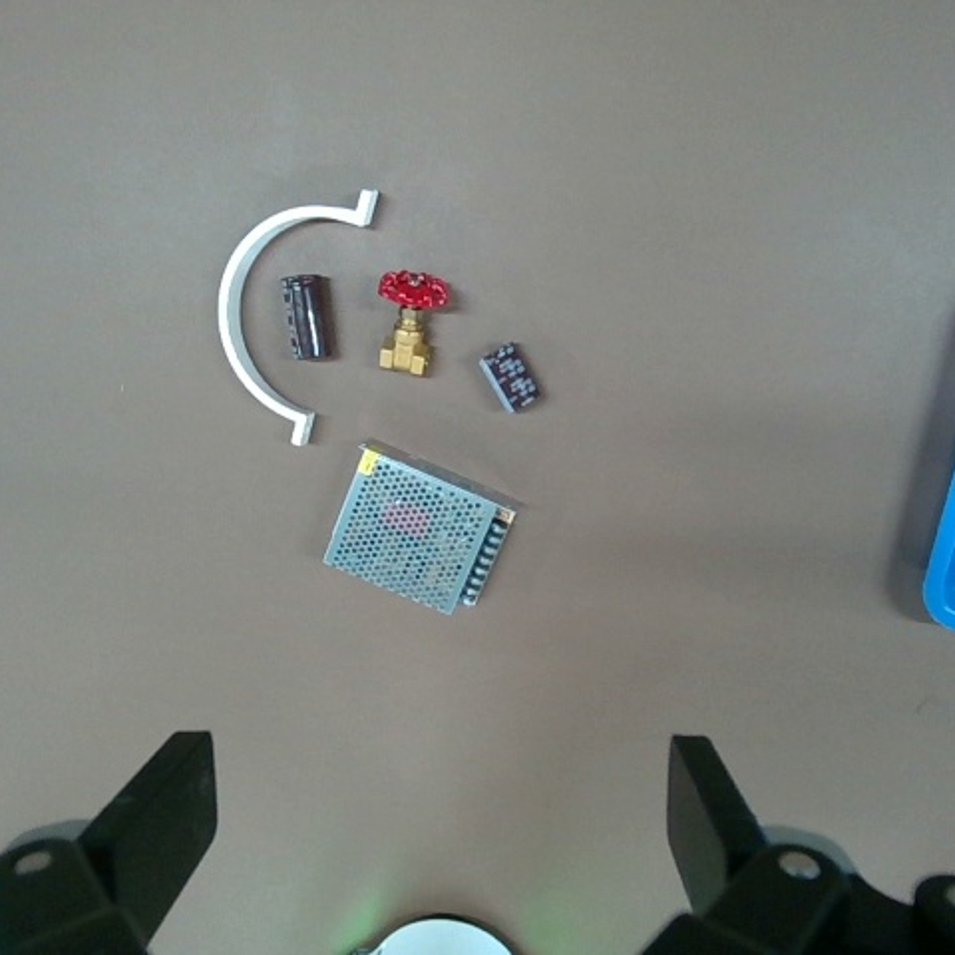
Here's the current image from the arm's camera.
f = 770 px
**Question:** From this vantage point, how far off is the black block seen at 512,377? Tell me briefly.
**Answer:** Maybe 57.2 cm.

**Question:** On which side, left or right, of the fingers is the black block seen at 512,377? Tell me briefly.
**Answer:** It's right for the black block seen at 512,377.

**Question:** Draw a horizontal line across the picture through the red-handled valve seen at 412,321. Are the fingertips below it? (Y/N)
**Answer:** Y.

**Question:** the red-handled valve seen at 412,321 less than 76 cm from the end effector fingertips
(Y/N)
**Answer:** Y

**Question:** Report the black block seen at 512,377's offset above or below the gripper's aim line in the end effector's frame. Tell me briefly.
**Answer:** Looks like 10.6 cm up.

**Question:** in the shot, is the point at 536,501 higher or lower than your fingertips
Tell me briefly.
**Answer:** In the shot, the point at 536,501 appears higher than the fingertips.

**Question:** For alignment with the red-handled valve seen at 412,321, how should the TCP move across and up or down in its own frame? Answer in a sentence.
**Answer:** It's 4.7 cm left and 14.8 cm up in the gripper's frame.

